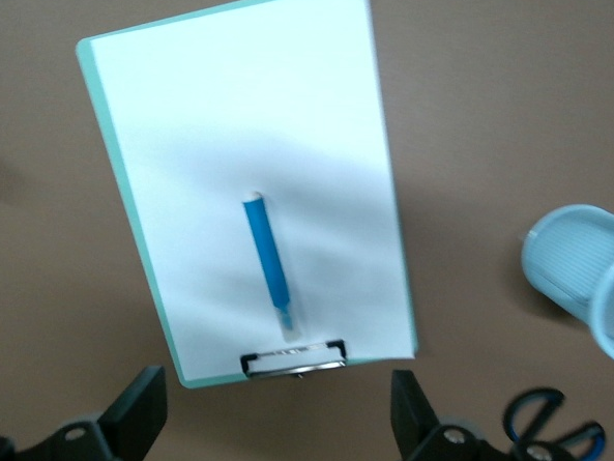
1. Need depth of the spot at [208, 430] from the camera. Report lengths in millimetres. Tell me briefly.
Close to 387mm.
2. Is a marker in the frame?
yes
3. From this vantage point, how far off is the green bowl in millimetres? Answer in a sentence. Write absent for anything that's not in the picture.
absent
